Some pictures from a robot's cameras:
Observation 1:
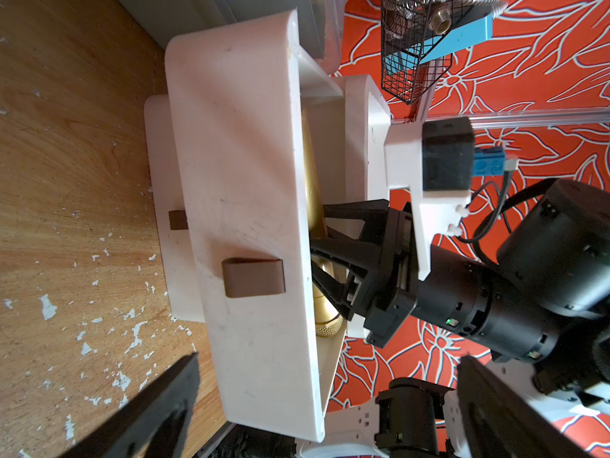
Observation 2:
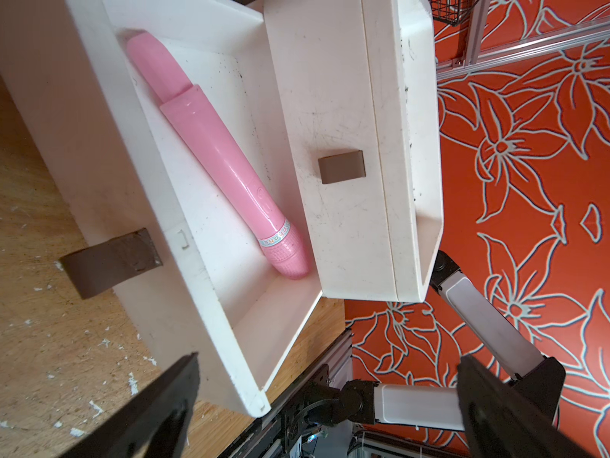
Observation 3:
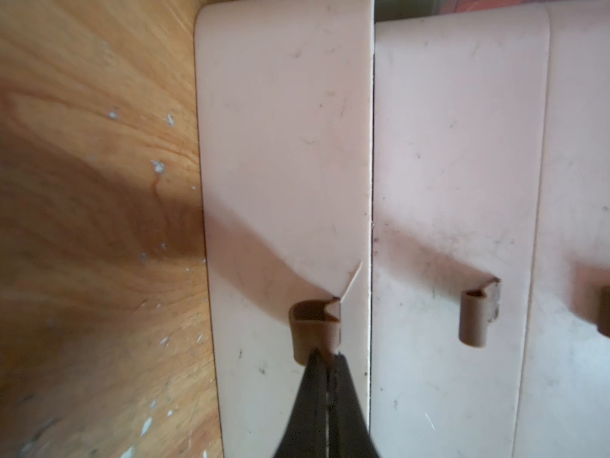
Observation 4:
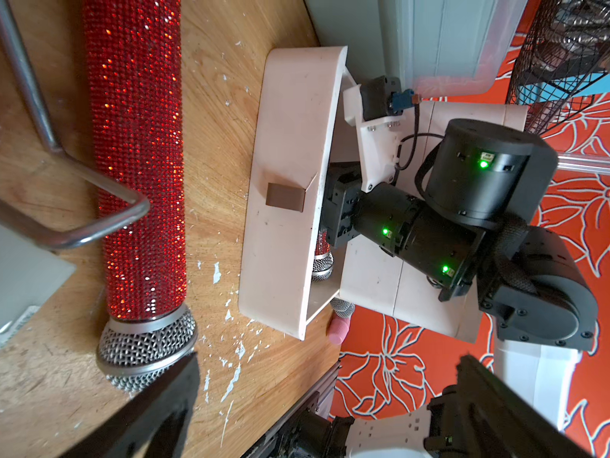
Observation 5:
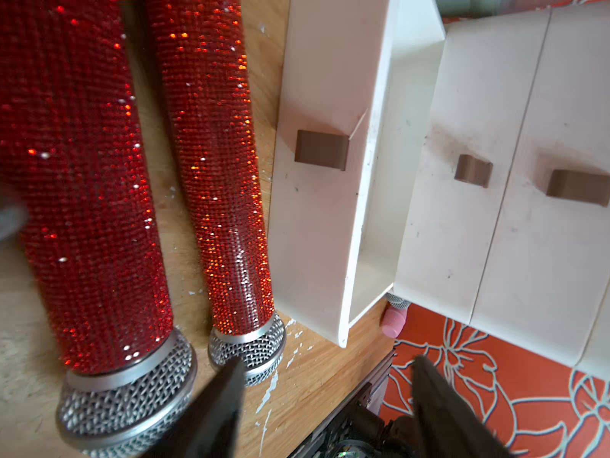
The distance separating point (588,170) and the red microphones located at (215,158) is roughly 255mm.
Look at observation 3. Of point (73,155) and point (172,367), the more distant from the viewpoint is point (172,367).
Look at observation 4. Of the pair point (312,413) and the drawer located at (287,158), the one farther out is point (312,413).
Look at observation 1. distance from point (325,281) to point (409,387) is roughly 293mm
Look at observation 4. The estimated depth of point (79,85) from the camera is 135mm.
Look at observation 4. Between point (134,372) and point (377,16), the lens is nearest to point (134,372).
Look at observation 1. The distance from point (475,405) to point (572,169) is 968mm.
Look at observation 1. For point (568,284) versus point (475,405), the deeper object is point (568,284).
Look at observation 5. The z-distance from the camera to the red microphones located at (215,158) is 134mm.
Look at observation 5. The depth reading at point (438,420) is 67mm.
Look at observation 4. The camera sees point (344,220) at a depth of 253mm.
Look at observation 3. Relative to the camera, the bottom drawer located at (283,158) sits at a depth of 105mm.
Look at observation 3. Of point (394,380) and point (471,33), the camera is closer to point (471,33).
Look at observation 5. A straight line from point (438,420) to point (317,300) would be 133mm long.
